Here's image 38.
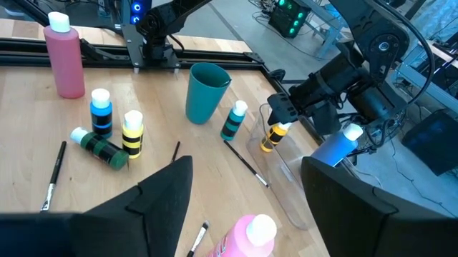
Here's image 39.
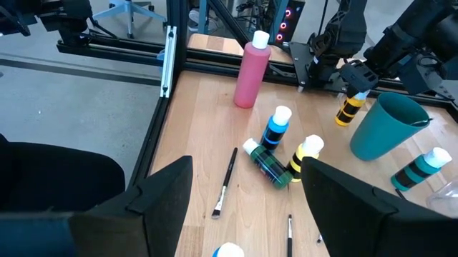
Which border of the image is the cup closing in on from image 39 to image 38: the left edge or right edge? left edge
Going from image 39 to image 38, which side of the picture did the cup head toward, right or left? left
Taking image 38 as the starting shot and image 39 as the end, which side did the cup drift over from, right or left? left
